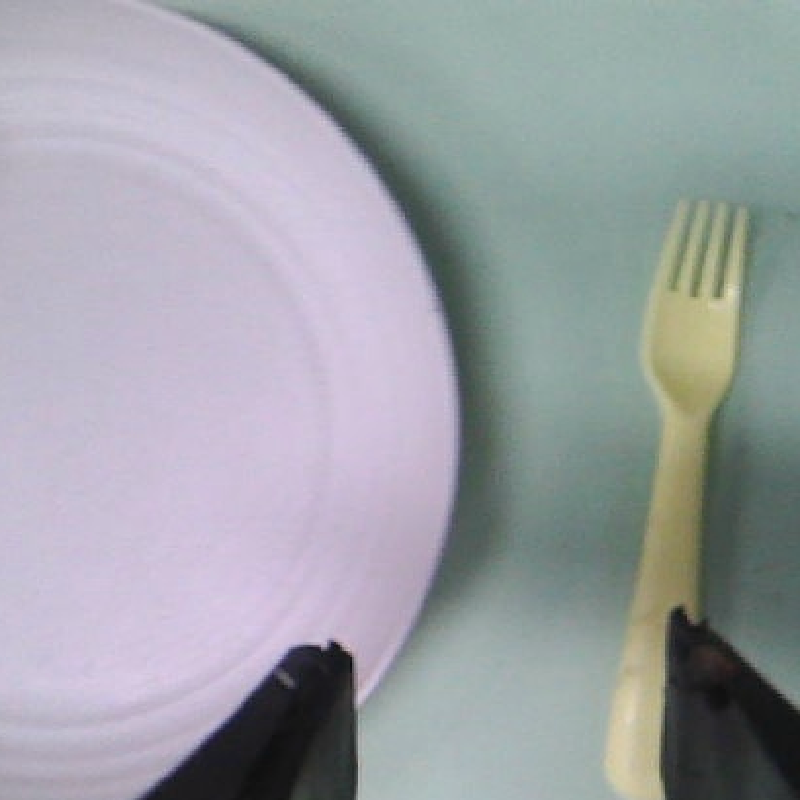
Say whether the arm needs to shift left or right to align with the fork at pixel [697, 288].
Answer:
right
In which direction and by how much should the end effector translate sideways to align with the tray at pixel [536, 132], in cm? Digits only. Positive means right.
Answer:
+1.0
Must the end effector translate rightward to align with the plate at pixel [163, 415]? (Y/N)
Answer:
N
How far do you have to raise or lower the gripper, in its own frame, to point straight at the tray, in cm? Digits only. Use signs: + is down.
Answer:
-5.9
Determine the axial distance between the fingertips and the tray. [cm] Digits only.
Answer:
18.2
